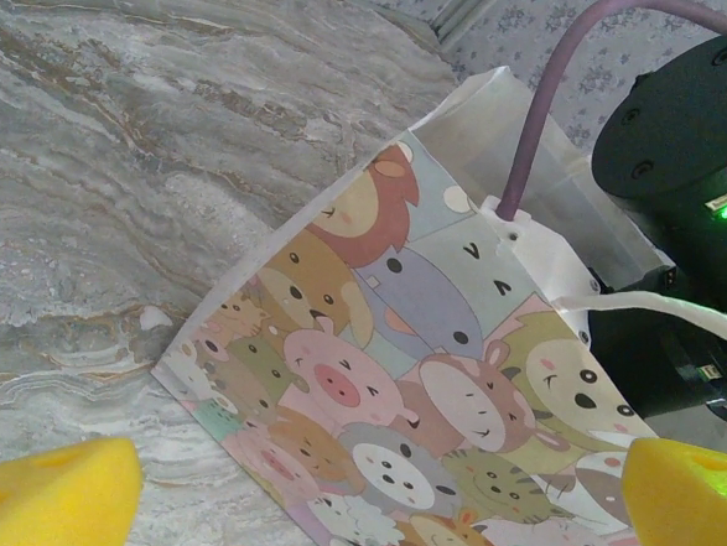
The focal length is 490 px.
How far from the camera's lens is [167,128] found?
423 millimetres

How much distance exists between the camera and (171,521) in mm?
301

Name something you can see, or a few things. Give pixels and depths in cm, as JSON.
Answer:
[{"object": "handle", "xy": [679, 306], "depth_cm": 15.9}]

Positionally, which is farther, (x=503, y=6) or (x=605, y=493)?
(x=503, y=6)

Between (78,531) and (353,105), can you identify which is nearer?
(78,531)

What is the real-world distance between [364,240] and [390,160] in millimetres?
34

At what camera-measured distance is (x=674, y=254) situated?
14.7 cm

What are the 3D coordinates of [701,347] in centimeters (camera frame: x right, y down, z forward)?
(12.5, 2.7, 17.4)

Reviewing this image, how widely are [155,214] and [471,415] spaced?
297mm

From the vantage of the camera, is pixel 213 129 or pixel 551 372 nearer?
pixel 551 372

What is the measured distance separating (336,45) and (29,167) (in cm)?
41.7

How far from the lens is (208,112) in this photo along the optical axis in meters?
0.458

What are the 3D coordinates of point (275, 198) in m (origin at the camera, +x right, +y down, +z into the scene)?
(-0.083, -0.070, 0.464)

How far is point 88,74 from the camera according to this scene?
398mm

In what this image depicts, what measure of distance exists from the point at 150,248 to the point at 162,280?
27 mm

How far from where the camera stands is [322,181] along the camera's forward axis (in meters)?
0.511

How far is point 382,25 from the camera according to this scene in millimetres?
730

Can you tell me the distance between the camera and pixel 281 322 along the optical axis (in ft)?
0.737
